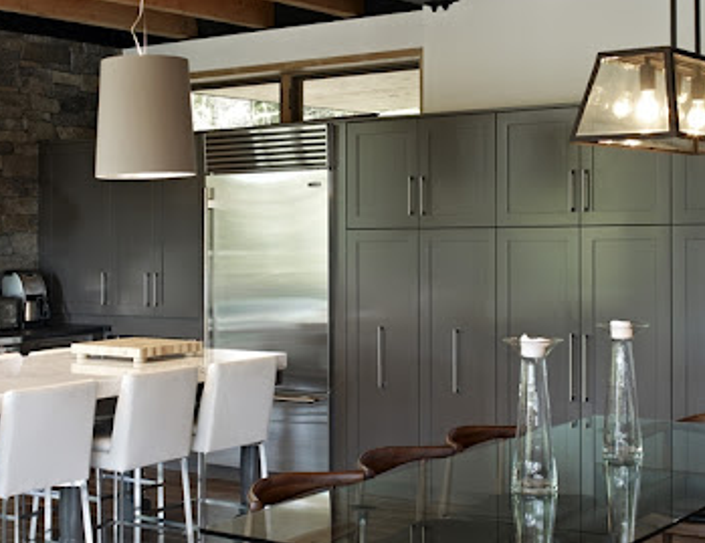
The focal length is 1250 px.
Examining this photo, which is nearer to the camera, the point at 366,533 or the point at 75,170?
the point at 366,533

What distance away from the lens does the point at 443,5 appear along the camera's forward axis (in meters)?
7.26

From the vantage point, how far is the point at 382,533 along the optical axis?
313 cm

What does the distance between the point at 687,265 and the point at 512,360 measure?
104 cm

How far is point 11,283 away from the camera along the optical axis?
809 centimetres

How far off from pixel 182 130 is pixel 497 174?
70.5 inches

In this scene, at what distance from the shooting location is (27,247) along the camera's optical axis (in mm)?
8401

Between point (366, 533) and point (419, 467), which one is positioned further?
point (419, 467)

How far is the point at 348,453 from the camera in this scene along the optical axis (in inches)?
281

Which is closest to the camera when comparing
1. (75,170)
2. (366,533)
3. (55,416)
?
(366,533)

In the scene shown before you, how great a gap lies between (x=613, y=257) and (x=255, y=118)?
2.98m

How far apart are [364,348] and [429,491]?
3426 millimetres

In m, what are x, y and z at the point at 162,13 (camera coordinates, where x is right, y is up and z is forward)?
(-1.27, 1.73, 8.35)

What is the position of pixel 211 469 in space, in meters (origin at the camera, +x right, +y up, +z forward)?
(-0.87, -1.22, 7.71)

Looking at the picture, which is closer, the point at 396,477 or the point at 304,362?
the point at 396,477

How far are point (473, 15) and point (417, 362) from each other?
79.5 inches

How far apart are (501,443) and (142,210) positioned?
13.2ft

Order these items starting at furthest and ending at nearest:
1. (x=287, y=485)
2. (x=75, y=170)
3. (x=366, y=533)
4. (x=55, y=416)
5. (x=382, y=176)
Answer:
(x=75, y=170) > (x=382, y=176) > (x=55, y=416) > (x=287, y=485) > (x=366, y=533)

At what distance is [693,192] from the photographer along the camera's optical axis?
607 cm

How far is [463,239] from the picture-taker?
22.1ft

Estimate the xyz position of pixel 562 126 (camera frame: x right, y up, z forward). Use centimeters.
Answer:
(106, 74, 642)

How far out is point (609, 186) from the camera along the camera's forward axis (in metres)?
6.29

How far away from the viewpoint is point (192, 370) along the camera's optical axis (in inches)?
212
